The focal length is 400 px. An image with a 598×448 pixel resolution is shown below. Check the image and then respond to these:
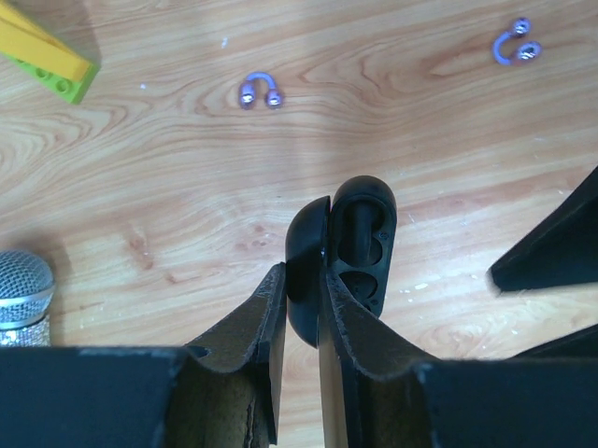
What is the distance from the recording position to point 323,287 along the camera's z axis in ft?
0.40

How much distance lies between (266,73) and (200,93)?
0.05 m

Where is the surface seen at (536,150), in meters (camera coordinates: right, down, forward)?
(0.162, -0.050, 0.272)

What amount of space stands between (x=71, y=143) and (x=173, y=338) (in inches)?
6.41

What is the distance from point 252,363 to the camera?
2.57 inches

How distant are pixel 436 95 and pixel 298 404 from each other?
0.25m

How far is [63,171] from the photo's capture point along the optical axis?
0.30 metres

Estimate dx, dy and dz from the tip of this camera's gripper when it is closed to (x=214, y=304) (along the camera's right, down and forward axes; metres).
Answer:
(-0.065, 0.042, 0.158)

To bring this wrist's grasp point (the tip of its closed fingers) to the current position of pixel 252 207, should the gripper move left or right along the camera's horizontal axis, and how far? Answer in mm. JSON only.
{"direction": "left", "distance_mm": 35}

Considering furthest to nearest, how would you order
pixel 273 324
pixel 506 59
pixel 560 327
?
pixel 560 327, pixel 506 59, pixel 273 324

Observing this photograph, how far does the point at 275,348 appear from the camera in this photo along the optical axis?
84 millimetres

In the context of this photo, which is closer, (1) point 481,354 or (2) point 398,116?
(2) point 398,116

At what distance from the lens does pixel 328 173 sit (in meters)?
0.28

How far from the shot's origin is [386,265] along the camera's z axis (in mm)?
148

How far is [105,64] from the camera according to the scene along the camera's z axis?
11.06 inches

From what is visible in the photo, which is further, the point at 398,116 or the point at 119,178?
the point at 119,178

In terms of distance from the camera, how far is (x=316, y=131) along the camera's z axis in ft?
0.92

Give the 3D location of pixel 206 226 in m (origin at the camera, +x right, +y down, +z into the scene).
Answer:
(-0.068, 0.002, 0.297)

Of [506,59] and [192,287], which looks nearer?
[506,59]

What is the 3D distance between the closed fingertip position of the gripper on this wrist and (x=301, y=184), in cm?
14.5

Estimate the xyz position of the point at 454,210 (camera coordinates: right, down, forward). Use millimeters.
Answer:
(110, -10, 283)

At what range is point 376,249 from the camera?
0.14 meters

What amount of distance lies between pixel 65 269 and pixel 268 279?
0.25 m

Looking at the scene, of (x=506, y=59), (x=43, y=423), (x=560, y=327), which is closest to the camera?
(x=43, y=423)

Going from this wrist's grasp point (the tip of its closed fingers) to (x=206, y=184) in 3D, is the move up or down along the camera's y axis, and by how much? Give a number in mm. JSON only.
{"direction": "up", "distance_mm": 47}

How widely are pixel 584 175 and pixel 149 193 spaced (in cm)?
30.7
